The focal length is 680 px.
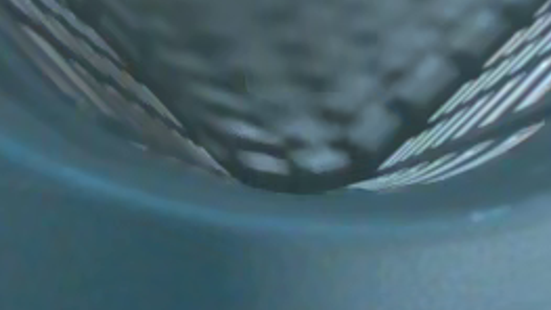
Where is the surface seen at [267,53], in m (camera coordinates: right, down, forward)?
(-0.003, -0.048, 0.319)

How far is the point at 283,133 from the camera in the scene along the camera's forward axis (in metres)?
0.312

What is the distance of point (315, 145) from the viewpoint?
31.1cm

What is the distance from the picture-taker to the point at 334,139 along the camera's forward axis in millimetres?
311

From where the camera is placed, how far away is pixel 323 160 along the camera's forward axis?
1.015 ft

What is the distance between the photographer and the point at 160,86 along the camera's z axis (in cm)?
31.5

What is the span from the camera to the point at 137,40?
1.048ft

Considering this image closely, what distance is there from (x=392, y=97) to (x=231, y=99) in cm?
7.4

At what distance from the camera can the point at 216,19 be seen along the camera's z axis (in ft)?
1.056

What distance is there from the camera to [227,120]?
0.313 metres

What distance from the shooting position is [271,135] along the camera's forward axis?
312 mm

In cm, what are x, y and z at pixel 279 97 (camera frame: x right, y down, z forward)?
(0.2, -2.7, 31.5)

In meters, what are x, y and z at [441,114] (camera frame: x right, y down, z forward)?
(0.076, -0.018, 0.305)
